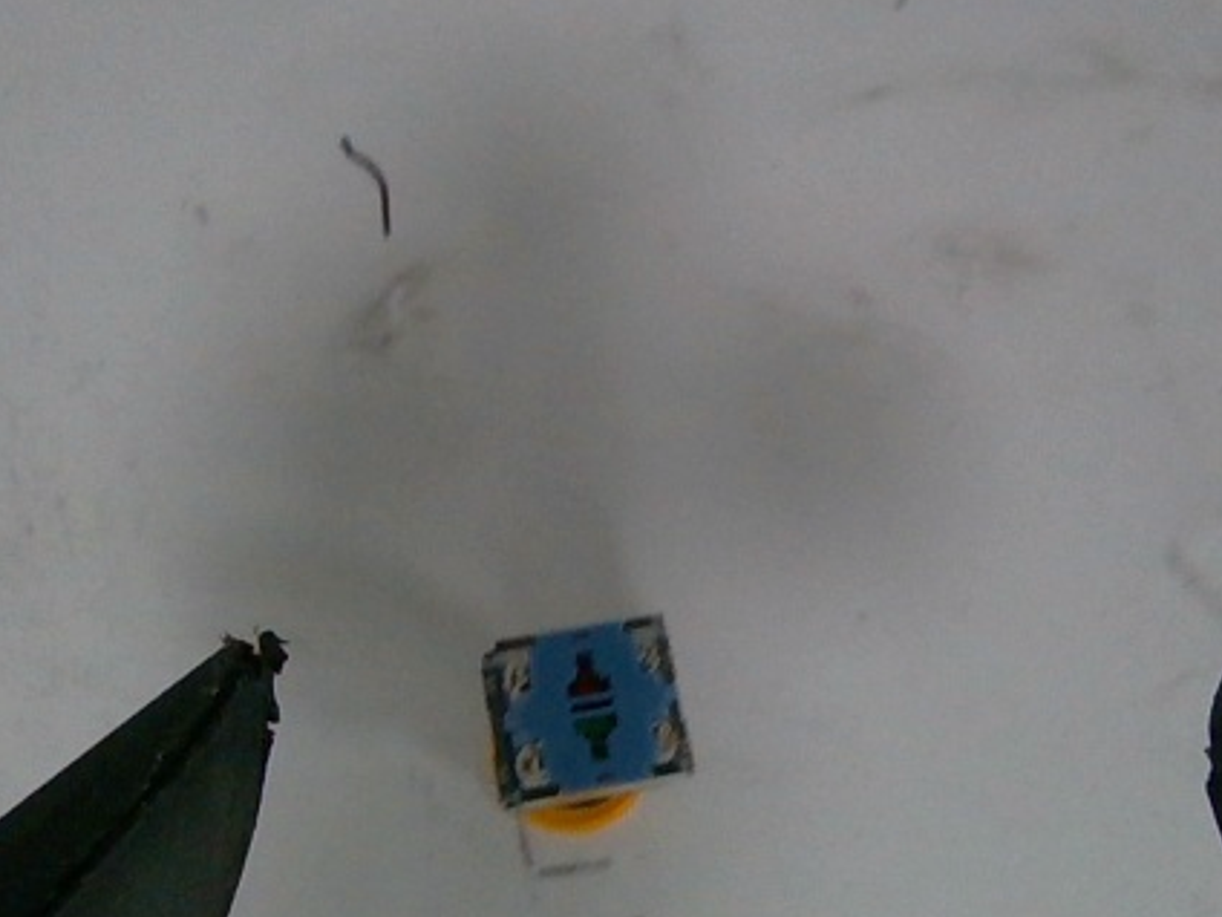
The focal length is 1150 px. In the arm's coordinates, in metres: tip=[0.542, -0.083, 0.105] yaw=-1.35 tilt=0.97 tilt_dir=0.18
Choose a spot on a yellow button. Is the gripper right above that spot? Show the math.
Yellow button: at (592, 725)
Going straight down, the gripper lands at: (613, 808)
Offset right in the picture ≈ -0.004 m
Offset up in the picture ≈ 0.013 m
Picture right, in the arm's axes = (cos(yaw), sin(yaw)) = (cos(-1.35), sin(-1.35)) = (0.219, -0.976)
Picture up, in the arm's axes = (-sin(yaw), cos(yaw)) = (0.976, 0.219)
Move = offset right * picture right + offset up * picture up = -0.004 * (0.219, -0.976) + 0.013 * (0.976, 0.219) = (0.012, 0.007) m
New position = tip + move = (0.542, -0.083) + (0.012, 0.007) = (0.554, -0.076) m
Distance to move = sqrt(0.012^2 + 0.007^2) = 0.014 m
Lined up (within 0.02 m)? 0.014 < 0.02, so yes
